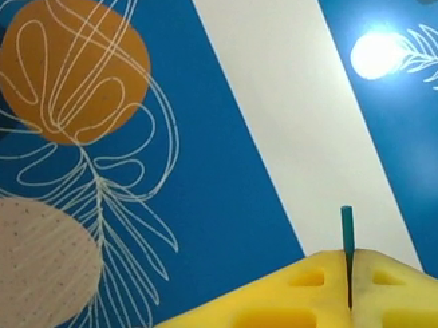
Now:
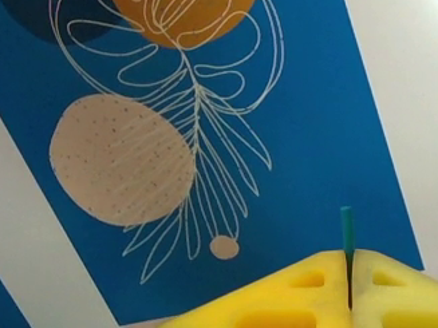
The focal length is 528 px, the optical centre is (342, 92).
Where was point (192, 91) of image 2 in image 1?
[93, 184]
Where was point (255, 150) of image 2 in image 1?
[160, 234]
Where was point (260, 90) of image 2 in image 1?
[160, 175]
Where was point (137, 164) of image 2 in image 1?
[41, 265]
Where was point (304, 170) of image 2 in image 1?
[210, 248]
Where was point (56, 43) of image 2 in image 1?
out of view
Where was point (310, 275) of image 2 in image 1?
on the gripper
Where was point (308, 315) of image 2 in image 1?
on the gripper
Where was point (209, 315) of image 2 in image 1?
on the gripper
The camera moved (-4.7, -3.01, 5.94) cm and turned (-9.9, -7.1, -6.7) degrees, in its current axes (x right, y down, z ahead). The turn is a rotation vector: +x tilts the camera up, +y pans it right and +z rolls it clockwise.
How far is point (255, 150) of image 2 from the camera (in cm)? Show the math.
Same point in image 1: (160, 234)
Lens distortion: small
With the camera's turn undone = (160, 234) rotated by (9.9, 7.1, 6.7) degrees = (225, 120)
Disparity in x = 225 - 255 = -30 px
Pixels from centre = 225 - 342 = -117 px
Depth = (focal length * move right - pixels from centre * move ahead) / disparity = (528 * (-4.7) - (-117) * 5.94) / (-30) = (-2481.6 - (-694.98)) / (-30) = -1786.62 / (-30) = 59.6 cm
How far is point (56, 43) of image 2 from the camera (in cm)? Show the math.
Same point in image 1: out of view, so can't triangulate
Depth: about 55.6 cm
